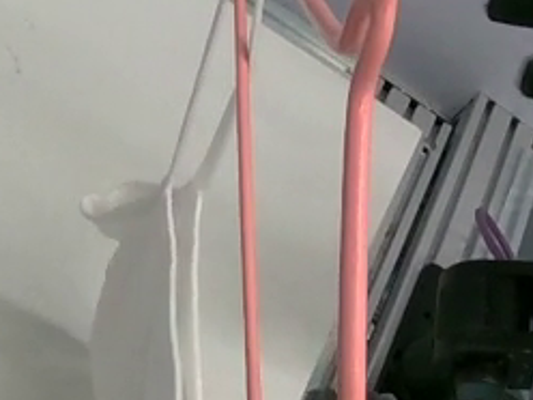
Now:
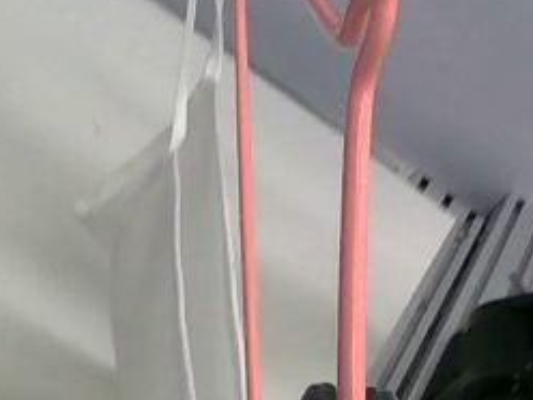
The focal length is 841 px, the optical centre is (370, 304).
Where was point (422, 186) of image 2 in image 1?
[384, 92]
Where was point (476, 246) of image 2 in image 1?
[445, 156]
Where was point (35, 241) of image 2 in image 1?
out of view
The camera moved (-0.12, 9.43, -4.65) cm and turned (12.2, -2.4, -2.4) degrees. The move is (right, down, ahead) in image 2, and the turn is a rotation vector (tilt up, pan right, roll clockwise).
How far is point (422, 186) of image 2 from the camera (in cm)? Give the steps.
Same point in image 1: (384, 92)
Lens distortion: small
Without the rotation = (384, 92) rotated by (-12.2, 2.4, 2.4) degrees = (423, 277)
Parallax in y = 277 − 186 = 91 px
Pixels from centre = 277 − 304 = -27 px
Depth = (focal length × move down − pixels from centre × move ahead) / parallax = (841 × 9.43 − (-27) × (-4.65)) / 91 = (7930.63 − 125.55) / 91 = 7805.08 / 91 = 85.8 cm
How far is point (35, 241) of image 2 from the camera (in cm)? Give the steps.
Same point in image 1: out of view, so can't triangulate
Estimated depth ≈ 60.4 cm
